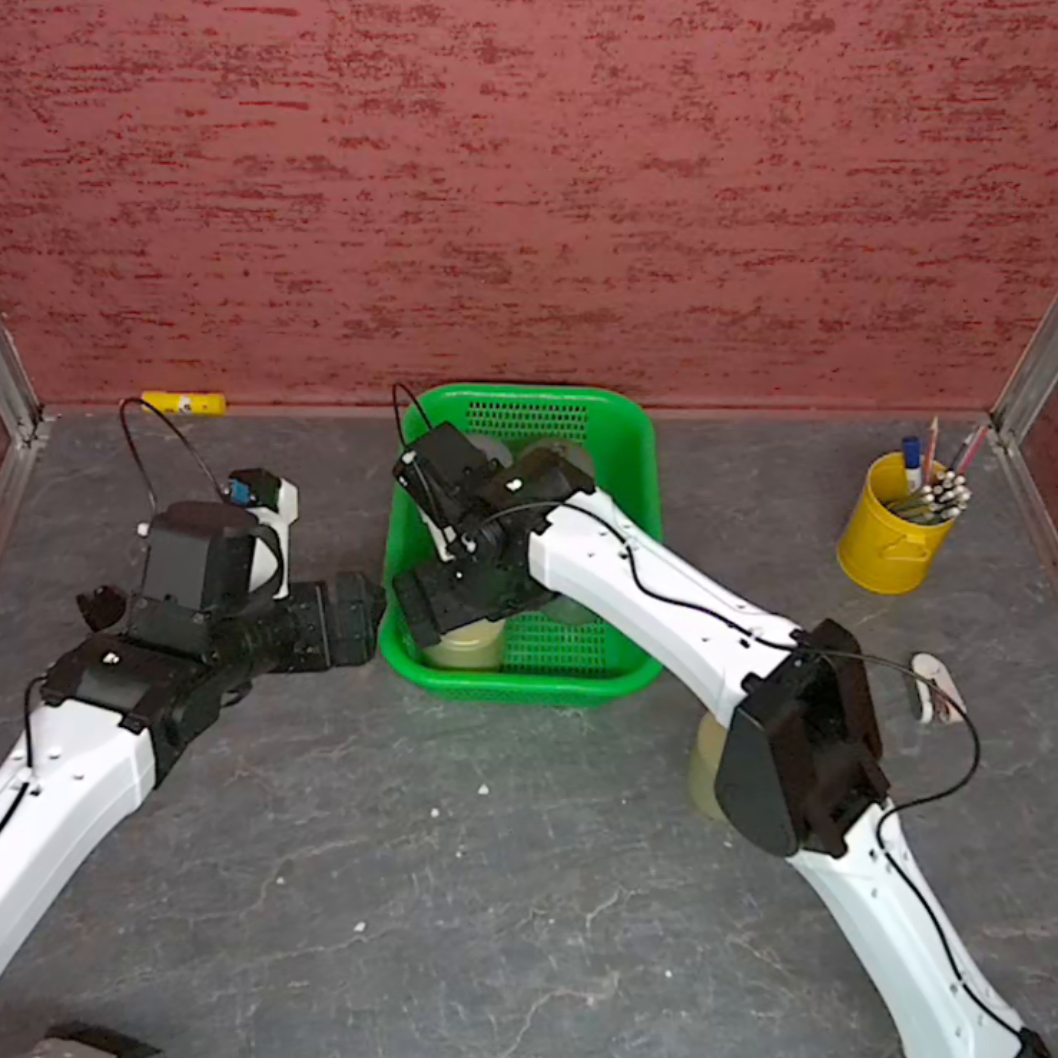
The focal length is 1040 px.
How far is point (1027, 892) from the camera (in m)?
0.885
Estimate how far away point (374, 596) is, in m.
0.791
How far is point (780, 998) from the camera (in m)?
0.828
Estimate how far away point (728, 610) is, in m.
0.634
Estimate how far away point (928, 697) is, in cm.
96.9
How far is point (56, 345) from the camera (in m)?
1.196
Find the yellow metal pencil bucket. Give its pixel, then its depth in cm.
(882, 549), 101.8 cm
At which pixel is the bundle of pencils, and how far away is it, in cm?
(934, 493), 94.1 cm
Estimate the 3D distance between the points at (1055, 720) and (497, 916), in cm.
56.8
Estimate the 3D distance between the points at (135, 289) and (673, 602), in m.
0.762
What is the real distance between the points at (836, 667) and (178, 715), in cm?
37.8
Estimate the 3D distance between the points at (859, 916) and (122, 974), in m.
0.571
